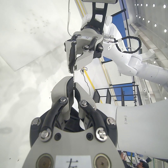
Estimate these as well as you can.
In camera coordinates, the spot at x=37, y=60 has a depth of 0.7 feet.
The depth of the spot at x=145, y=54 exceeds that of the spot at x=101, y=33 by 15.2 feet.
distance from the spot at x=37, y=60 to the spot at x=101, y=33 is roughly 0.7 feet
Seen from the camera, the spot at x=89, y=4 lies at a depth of 6.5 feet.
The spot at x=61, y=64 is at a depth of 1.0 feet.
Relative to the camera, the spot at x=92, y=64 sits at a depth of 8.4 feet.
